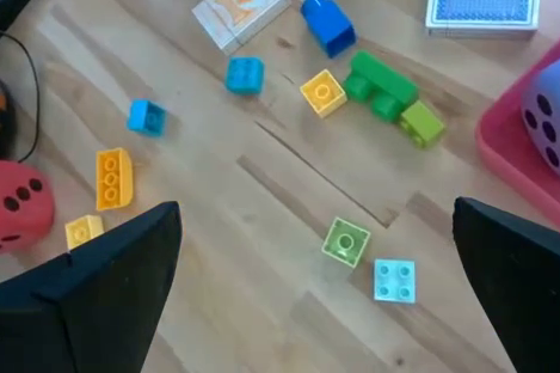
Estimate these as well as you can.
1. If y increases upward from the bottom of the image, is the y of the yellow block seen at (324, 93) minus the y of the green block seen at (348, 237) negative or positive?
Positive
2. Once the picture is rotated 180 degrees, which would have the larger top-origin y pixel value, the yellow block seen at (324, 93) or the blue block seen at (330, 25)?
The blue block
